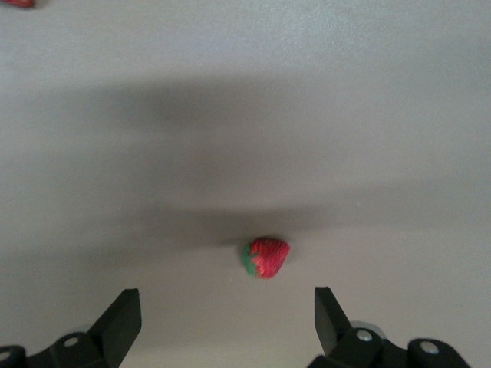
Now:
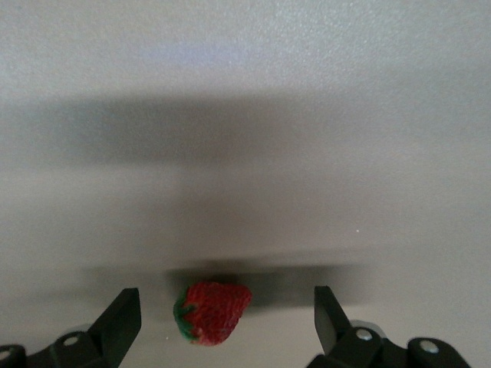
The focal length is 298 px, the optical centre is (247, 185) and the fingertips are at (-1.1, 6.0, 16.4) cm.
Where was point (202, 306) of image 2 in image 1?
[262, 256]
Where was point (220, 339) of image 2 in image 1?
[274, 276]
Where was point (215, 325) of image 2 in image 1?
[269, 266]
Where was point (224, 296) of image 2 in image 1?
[274, 248]
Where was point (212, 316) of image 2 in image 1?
[267, 261]
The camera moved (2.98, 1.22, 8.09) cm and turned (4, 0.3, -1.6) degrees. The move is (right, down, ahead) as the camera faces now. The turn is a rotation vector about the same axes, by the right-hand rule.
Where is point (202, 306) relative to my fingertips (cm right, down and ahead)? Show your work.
Match in image 1: (262, 256)
Lens distortion: small
Corrected for the turn = (262, 256) rotated by (-4, -0.3, 1.6) degrees = (258, 279)
Disparity in x = 258 - 202 = 56 px
Pixels from centre = 258 - 247 = 11 px
Depth = (focal length * move right - pixels from centre * move ahead) / disparity = (298 * 2.98 - 11 * 8.09) / 56 = (888.04 - 88.99) / 56 = 799.05 / 56 = 14.3 cm
Right of the camera = (x - centre x) * depth / focal length = (202 - 247) * 14.3 / 298 = -2.2 cm
Down from the camera = (y - centre y) * depth / focal length = (306 - 185) * 14.3 / 298 = 5.8 cm
Offset = (right, down, depth) - fingertips = (-2.2, 5.8, 14.3) - (-1.1, 6.0, 16.4) = (-1.1, -0.2, -2.1) cm
Would the fingertips close on that exact spot? yes
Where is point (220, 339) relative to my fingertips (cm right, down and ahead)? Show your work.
Match in image 1: (274, 276)
Lens distortion: small
Corrected for the turn = (274, 276) rotated by (-4, -0.3, 1.6) degrees = (270, 300)
Disparity in x = 270 - 220 = 50 px
Pixels from centre = 270 - 247 = 23 px
Depth = (focal length * move right - pixels from centre * move ahead) / disparity = (298 * 2.98 - 23 * 8.09) / 50 = (888.04 - 186.07) / 50 = 701.97 / 50 = 14.0 cm
Right of the camera = (x - centre x) * depth / focal length = (220 - 247) * 14.0 / 298 = -1.3 cm
Down from the camera = (y - centre y) * depth / focal length = (339 - 185) * 14.0 / 298 = 7.2 cm
Offset = (right, down, depth) - fingertips = (-1.3, 7.2, 14.0) - (-1.1, 6.0, 16.4) = (-0.2, 1.2, -2.4) cm
Would the fingertips close on that exact spot? maybe
